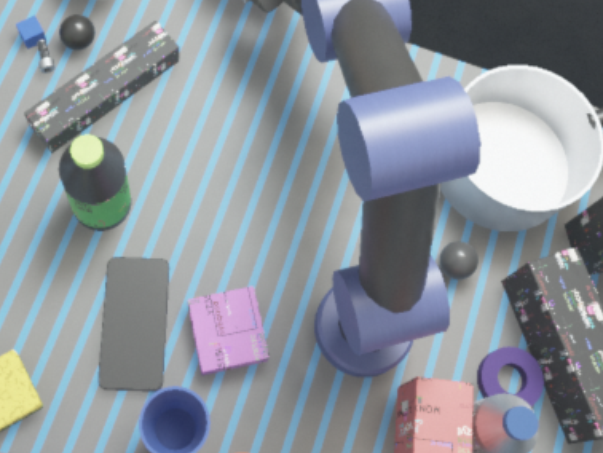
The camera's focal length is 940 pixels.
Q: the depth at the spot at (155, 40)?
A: 1.082 m
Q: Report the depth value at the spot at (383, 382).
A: 1.048 m
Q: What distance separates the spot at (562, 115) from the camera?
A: 1.113 m
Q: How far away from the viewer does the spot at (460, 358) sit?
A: 1.065 m
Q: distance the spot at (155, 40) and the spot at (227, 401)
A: 0.417 m
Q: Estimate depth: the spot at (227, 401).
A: 1.023 m
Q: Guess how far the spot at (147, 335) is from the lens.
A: 1.023 m
